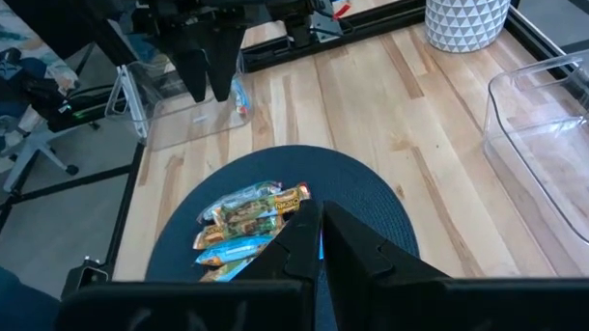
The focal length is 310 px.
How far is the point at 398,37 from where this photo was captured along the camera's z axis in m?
0.63

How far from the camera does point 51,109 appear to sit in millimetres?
720

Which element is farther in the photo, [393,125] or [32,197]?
[32,197]

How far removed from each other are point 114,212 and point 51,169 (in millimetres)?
800

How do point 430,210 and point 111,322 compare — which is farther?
point 430,210

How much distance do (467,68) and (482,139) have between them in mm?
157

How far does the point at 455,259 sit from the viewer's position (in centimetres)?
37.0

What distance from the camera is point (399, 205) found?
0.42 metres

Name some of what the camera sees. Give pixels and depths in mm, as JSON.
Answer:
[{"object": "mat", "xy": [376, 200], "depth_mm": 435}]

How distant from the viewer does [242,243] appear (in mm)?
405

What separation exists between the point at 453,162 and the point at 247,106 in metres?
0.37

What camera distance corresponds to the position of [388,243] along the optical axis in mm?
74

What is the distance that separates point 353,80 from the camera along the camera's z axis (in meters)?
0.59

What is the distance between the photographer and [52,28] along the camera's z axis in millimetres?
2880

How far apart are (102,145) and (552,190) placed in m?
2.35

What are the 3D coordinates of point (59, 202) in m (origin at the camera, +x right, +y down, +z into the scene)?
(-1.413, 0.221, 1.881)

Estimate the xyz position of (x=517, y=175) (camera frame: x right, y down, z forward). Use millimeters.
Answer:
(290, 12, 404)

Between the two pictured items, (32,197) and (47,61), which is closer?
(32,197)
